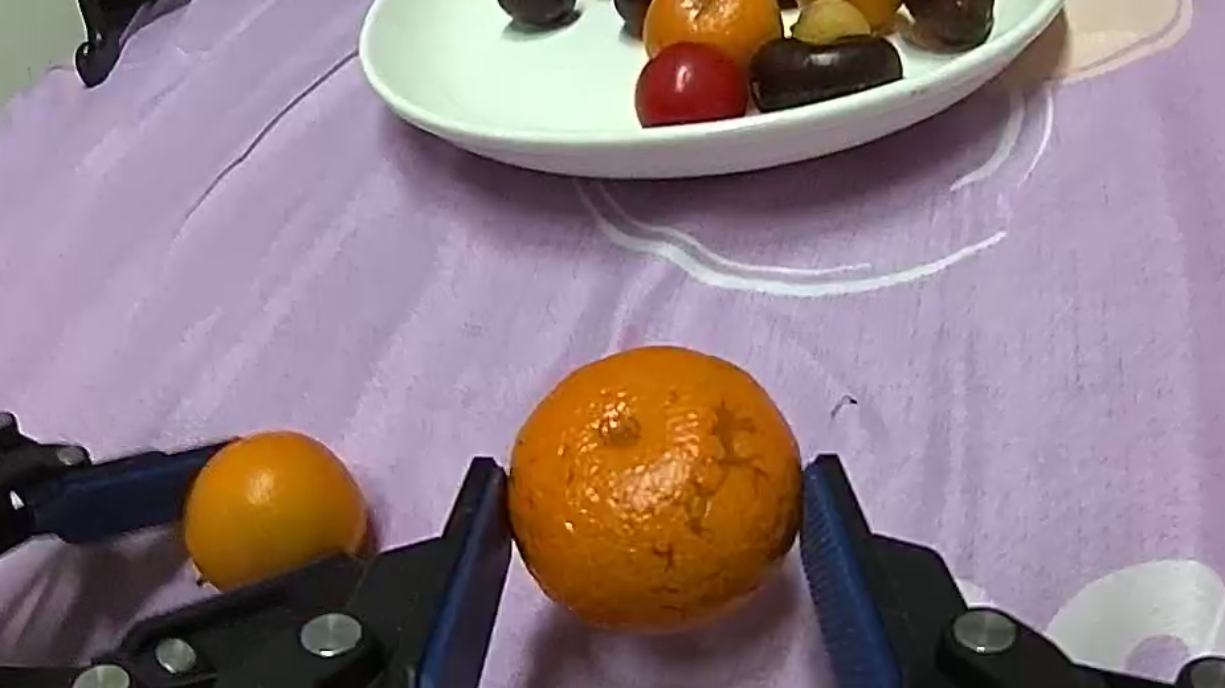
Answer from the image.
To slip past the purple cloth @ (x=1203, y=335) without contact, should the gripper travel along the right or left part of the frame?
left
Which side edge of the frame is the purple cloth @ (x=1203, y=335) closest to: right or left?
right
